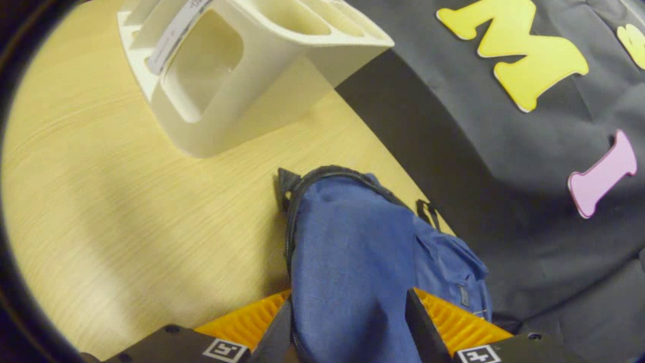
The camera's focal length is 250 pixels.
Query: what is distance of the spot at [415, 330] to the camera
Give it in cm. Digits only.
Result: 10.1
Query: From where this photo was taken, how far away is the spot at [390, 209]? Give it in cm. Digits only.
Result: 25.4
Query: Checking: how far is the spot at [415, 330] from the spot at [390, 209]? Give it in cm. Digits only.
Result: 16.6
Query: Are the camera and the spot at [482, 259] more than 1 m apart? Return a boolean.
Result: False
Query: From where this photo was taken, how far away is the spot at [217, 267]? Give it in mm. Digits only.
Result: 155
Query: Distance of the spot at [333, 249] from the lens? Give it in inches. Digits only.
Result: 6.6
